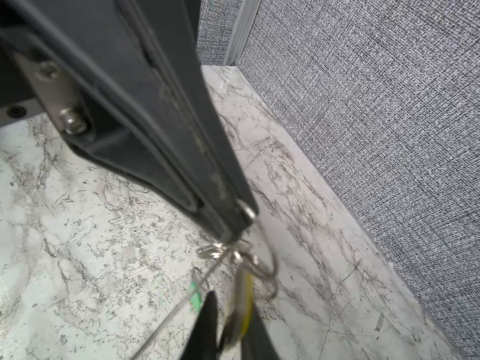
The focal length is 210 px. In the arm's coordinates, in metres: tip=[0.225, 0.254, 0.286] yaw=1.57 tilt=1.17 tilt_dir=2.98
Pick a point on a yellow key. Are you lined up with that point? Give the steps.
Yellow key: at (244, 295)
Where the gripper would land if it went straight down: (158, 343)
Error right in the picture ≈ 0.001 m
Error up in the picture ≈ 0.000 m
Picture right, in the arm's axes = (cos(yaw), sin(yaw)) = (cos(1.57), sin(1.57)) = (0.001, 1.000)
Picture up, in the arm's axes = (-sin(yaw), cos(yaw)) = (-1.000, 0.001)
Move = error right × picture right + error up × picture up = 0.001 × (0.001, 1.000) + 0.000 × (-1.000, 0.001) = (0.000, 0.001) m
Target = tip + move = (0.225, 0.254) + (0.000, 0.001) = (0.225, 0.255) m
Distance to move = √(0.000² + 0.001²) = 0.001 m
Lined up (within 0.02 m)? 0.001 < 0.02, so yes
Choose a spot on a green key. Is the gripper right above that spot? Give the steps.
Green key: at (195, 295)
Where the gripper would land if it went straight down: (158, 343)
Error right in the picture ≈ 0.045 m
Error up in the picture ≈ 0.060 m
Picture right, in the arm's axes = (cos(yaw), sin(yaw)) = (cos(1.57), sin(1.57)) = (0.001, 1.000)
Picture up, in the arm's axes = (-sin(yaw), cos(yaw)) = (-1.000, 0.001)
Move = error right × picture right + error up × picture up = 0.045 × (0.001, 1.000) + 0.060 × (-1.000, 0.001) = (-0.060, 0.045) m
Target = tip + move = (0.225, 0.254) + (-0.060, 0.045) = (0.165, 0.299) m
Distance to move = √((-0.060)² + 0.045²) = 0.075 m
Lined up (within 0.02 m)? 0.075 ≥ 0.02, so no
